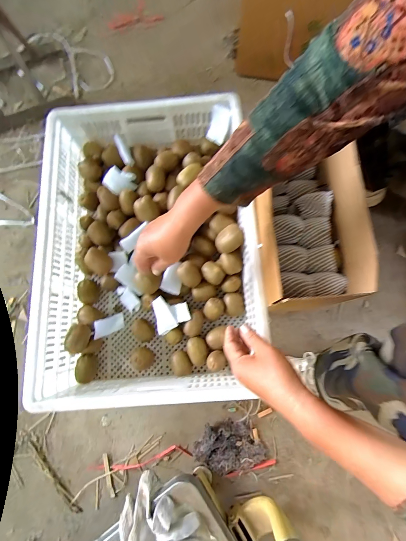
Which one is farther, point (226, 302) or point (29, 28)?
point (29, 28)

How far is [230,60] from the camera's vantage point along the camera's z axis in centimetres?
81.5

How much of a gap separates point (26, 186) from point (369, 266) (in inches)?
34.19

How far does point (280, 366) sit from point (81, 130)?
2.214 feet

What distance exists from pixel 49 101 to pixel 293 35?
28.47 inches

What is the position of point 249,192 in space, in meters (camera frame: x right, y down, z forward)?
(0.060, -0.102, 0.329)

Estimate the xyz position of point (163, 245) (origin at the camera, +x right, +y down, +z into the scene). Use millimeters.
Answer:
(-58, -36, 370)

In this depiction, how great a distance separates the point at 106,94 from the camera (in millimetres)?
797

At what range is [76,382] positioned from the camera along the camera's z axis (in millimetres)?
572

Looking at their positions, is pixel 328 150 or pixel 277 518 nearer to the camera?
pixel 328 150

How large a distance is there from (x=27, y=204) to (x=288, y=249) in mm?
707

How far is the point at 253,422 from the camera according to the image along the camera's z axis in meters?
0.577

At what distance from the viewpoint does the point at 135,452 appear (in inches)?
22.30

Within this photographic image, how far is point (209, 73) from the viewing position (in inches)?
31.22

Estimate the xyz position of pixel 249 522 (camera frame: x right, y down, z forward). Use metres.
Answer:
(0.089, 0.484, 0.486)

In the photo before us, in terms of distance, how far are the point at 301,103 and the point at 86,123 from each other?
0.541m

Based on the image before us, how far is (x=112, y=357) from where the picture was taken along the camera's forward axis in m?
0.609

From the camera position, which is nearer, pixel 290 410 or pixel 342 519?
pixel 290 410

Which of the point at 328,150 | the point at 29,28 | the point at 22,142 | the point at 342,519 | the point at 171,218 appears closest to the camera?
the point at 328,150

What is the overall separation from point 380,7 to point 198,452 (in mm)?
682

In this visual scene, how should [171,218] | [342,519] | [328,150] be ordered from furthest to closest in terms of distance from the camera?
1. [342,519]
2. [171,218]
3. [328,150]

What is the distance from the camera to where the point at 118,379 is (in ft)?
1.948

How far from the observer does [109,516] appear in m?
0.536
